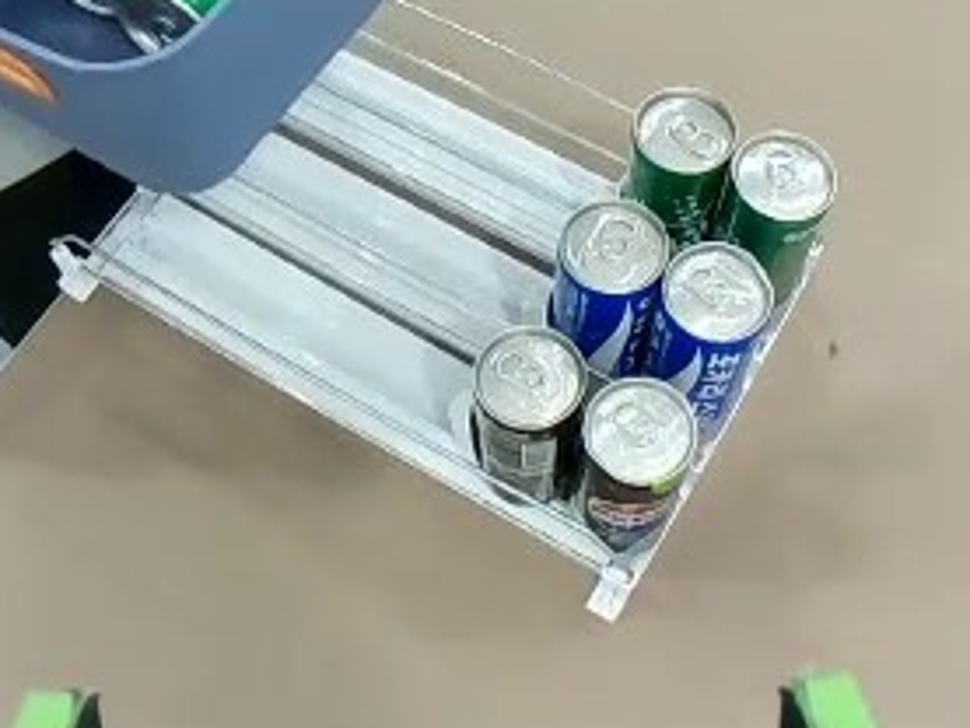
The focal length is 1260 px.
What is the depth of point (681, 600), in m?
0.647
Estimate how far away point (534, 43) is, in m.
0.809
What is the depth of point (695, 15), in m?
0.816
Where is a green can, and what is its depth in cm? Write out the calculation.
Pixel: (688, 131)
Edges: (632, 159), (726, 173)
Apparent span = √((726 − 632)² + (173 − 159)²) = 95 px
Actual span ≈ 4.6 cm
Depth = focal length × actual span ÷ apparent span = 1260 × 4.6 ÷ 95 = 61.0 cm
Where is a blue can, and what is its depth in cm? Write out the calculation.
Pixel: (716, 302)
Edges: (681, 389), (736, 248)
Apparent span = √((736 − 681)² + (389 − 248)²) = 151 px
Actual span ≈ 7.2 cm
Depth = focal length × actual span ÷ apparent span = 1260 × 7.2 ÷ 151 = 60.1 cm
